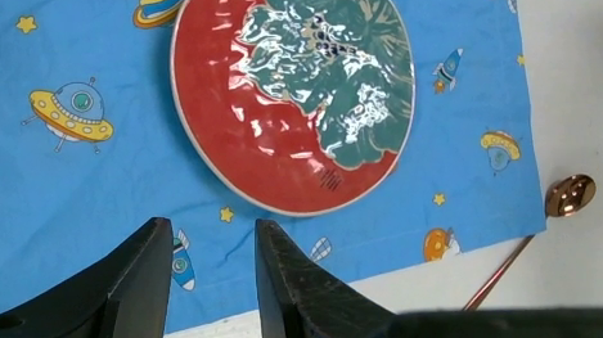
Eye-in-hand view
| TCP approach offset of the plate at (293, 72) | 23.3 cm |
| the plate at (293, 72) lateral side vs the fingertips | right |
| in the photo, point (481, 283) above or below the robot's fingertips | below |
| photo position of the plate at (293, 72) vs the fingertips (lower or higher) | higher |
